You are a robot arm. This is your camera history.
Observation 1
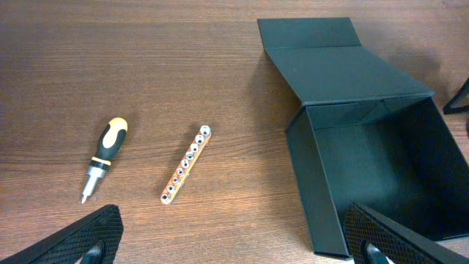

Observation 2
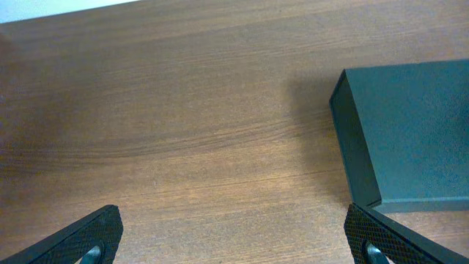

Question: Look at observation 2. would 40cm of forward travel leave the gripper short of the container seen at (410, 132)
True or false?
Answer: false

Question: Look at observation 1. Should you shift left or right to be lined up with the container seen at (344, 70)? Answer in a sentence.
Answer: Aligning the TCP with the container seen at (344, 70) requires a shift to the right.

